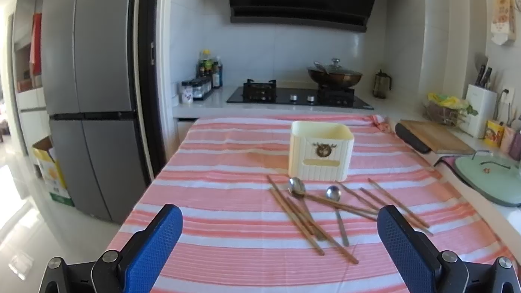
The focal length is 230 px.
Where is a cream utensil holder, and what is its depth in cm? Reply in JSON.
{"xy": [319, 147], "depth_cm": 57.2}
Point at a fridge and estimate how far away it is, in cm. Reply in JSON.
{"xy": [92, 101], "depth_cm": 92.4}
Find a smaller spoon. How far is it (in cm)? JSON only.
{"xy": [334, 193], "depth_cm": 53.9}
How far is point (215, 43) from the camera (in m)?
1.45
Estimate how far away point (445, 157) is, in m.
0.62
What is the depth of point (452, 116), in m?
0.94
